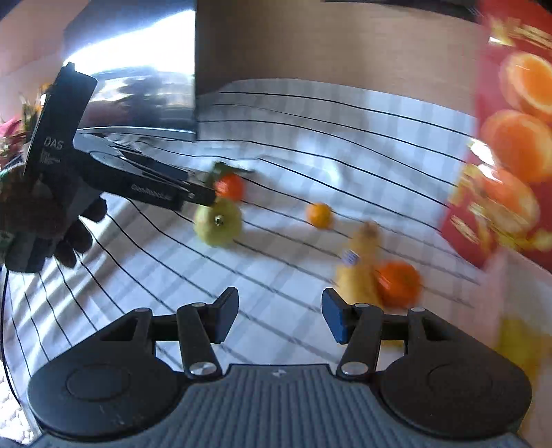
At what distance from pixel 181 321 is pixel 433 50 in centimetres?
38.5

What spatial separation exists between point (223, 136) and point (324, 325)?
37.0 cm

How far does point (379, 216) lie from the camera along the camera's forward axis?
33.4 cm

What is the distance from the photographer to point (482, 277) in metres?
0.24

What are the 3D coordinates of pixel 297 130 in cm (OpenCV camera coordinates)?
(2.6, -14.9, 36.3)

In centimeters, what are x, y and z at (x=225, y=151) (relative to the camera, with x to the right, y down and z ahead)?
(-9.8, -14.0, 43.6)

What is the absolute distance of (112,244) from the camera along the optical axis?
30.4 cm

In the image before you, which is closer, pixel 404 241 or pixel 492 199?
pixel 492 199

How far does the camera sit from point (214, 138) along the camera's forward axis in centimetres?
45.5

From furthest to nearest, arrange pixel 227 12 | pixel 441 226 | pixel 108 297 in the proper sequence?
pixel 227 12, pixel 441 226, pixel 108 297

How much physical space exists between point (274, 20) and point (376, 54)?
0.18 meters

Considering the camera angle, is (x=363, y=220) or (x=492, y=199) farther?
(x=363, y=220)

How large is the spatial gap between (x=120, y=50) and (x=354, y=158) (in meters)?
0.50

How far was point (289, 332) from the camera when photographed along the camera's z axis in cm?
22.0

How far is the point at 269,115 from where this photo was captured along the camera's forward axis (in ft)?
1.27

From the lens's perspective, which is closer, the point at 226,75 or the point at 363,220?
the point at 363,220

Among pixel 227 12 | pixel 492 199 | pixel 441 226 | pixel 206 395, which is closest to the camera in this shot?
pixel 206 395

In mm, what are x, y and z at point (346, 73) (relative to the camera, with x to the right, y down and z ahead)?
(97, -232, 320)

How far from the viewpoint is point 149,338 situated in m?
0.07

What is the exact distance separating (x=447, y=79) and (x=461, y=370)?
0.35 metres

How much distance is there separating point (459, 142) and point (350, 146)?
6.37 inches

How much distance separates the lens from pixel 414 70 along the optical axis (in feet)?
0.86

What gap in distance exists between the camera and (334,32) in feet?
0.94
